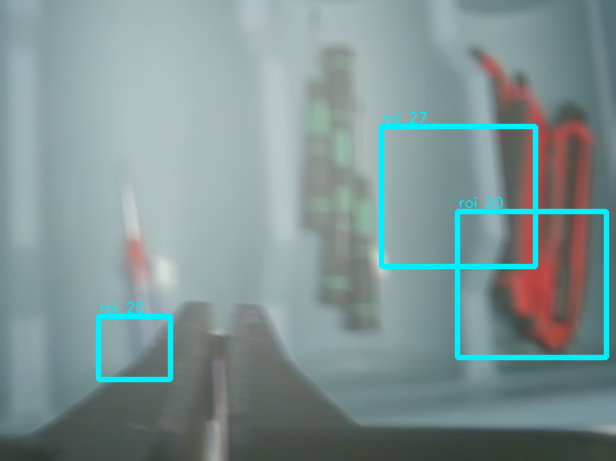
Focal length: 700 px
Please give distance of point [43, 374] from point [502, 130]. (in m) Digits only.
0.30
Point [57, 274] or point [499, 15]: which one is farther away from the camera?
point [499, 15]
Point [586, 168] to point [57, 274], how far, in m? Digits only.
0.33
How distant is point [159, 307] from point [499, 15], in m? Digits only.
0.30
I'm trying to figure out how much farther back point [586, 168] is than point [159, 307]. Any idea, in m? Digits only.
0.09
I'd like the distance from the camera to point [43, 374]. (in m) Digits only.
0.31
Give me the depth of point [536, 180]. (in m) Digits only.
0.43
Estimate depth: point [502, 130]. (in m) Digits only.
0.43
